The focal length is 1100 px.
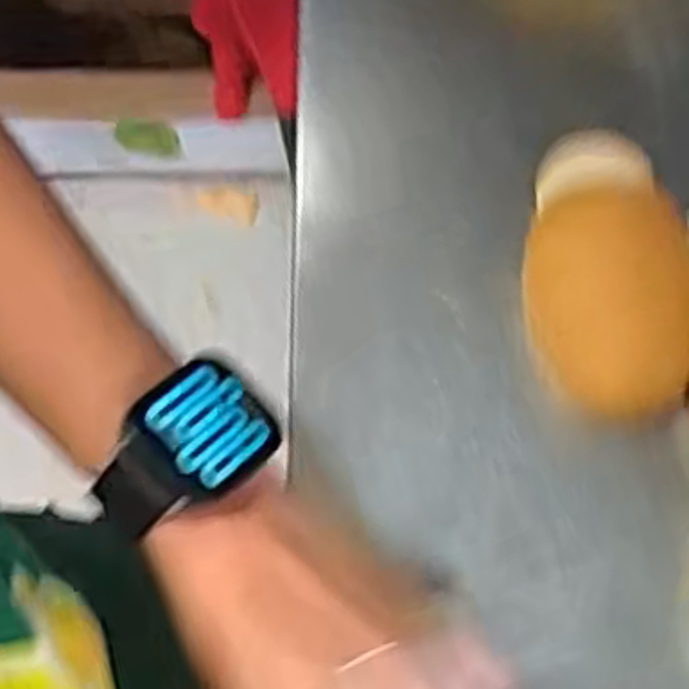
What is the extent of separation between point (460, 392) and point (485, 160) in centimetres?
30.2

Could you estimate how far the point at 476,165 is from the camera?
0.855m

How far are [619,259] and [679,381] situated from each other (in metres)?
0.073

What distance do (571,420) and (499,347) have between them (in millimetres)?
57

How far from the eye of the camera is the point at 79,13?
119.2 centimetres

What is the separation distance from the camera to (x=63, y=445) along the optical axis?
363 mm

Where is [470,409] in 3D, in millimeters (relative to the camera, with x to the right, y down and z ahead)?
(69, 36, 598)

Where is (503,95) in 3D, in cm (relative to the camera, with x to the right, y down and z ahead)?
(11.9, -18.1, 84.0)

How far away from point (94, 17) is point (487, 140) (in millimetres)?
541

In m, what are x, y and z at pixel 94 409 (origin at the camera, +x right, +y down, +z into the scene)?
(-0.081, 0.022, 0.364)

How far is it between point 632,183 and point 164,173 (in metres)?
0.891

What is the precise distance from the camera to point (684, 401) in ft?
1.865

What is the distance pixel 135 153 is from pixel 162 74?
0.143 metres

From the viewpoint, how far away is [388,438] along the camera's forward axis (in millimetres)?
603

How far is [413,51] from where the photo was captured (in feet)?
2.671

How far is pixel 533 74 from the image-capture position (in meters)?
0.835

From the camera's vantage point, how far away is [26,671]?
247 millimetres

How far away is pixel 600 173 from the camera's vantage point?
23.31 inches
